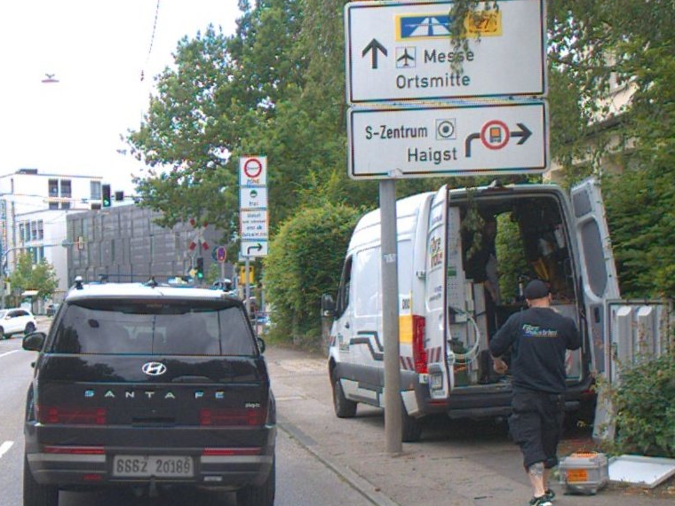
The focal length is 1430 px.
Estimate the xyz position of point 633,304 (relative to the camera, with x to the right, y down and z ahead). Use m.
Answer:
(2.74, 0.47, 13.78)

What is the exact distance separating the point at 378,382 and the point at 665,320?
14.8 feet

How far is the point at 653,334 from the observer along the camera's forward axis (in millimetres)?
12786

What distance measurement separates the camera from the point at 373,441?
16.0m

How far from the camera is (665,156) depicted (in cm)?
1260

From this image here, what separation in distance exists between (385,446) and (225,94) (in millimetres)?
38341

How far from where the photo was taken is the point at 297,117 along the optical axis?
50820 mm

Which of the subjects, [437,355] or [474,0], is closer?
[437,355]

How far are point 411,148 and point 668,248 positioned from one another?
280 cm

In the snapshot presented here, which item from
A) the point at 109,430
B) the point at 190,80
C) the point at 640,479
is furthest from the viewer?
the point at 190,80

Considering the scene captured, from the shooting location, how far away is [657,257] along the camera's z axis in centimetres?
1358

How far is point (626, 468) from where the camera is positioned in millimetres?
12119

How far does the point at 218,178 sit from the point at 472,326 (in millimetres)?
33684

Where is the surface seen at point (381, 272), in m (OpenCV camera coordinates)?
(0.50, 0.22, 16.94)

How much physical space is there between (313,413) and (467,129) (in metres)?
6.71

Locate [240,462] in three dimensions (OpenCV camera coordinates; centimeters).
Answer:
(-66, 137, 976)

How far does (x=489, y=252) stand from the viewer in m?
16.2

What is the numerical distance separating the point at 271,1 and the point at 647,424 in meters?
44.6

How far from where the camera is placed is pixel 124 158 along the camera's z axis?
54.1 meters

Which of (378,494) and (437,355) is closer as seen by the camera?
(378,494)

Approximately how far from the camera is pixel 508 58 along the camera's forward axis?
14823mm

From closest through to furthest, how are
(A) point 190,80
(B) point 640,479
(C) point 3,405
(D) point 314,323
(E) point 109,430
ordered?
(E) point 109,430
(B) point 640,479
(C) point 3,405
(D) point 314,323
(A) point 190,80

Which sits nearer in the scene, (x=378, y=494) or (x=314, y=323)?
(x=378, y=494)
